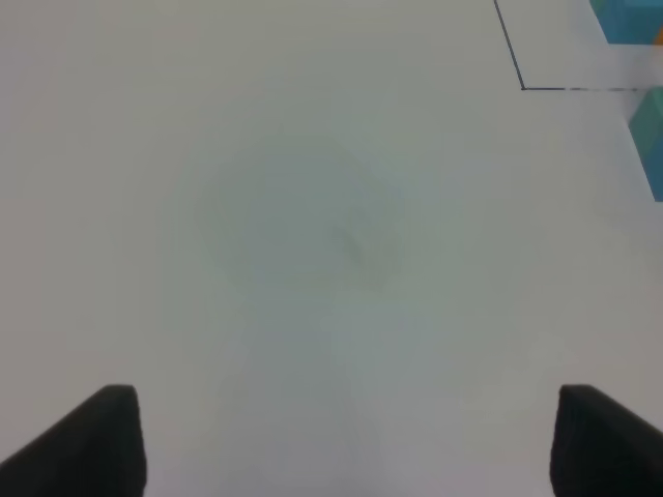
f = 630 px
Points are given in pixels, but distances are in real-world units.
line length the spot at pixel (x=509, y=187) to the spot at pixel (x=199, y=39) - 28.2cm
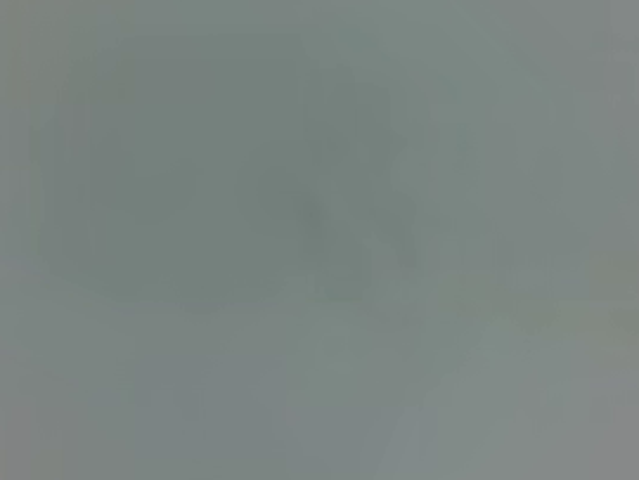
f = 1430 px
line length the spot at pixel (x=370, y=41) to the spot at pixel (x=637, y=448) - 15.7cm
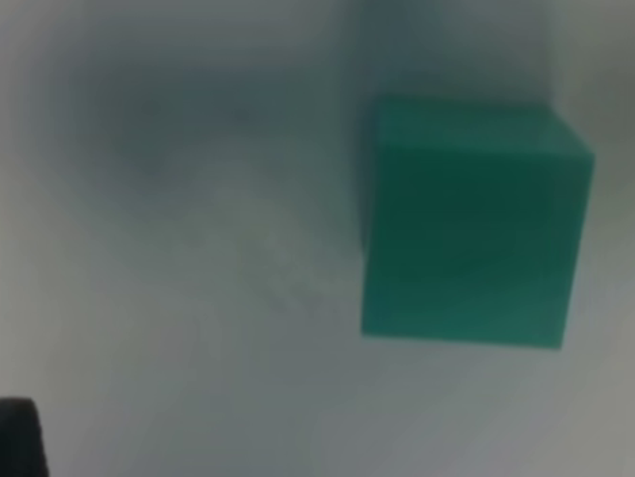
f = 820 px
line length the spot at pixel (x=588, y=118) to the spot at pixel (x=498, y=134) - 4.1cm
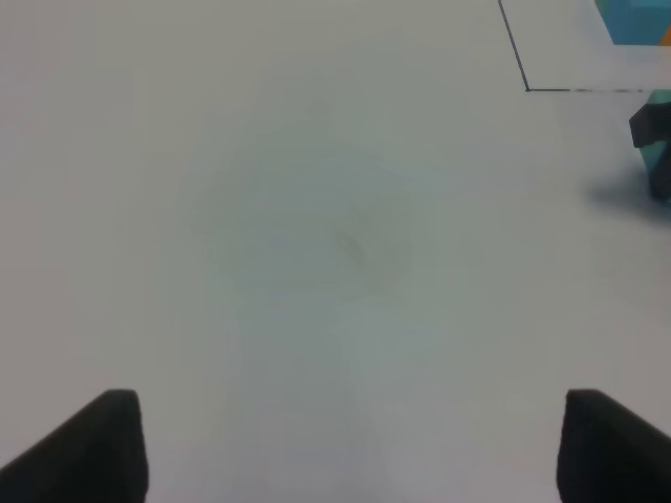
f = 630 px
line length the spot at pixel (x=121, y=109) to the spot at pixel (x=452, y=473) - 34.5cm
